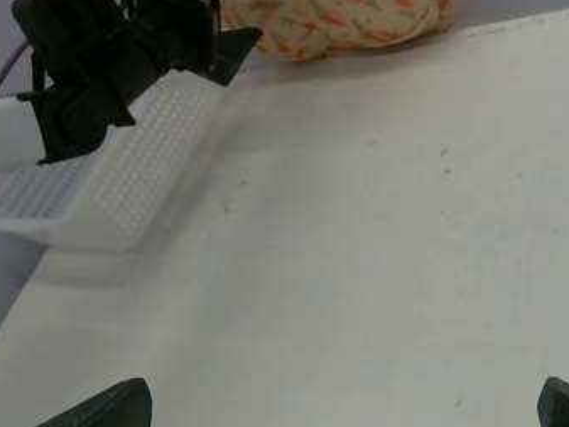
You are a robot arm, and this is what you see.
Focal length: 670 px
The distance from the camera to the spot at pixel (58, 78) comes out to 564 mm.
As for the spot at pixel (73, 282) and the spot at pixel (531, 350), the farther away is the spot at pixel (73, 282).
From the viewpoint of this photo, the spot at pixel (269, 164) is 767 mm away.
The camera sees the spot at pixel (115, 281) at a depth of 791 mm.
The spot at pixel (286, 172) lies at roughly 737 mm from the camera.
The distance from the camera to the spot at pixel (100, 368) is 705 mm.
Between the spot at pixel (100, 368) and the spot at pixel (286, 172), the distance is 287 mm.
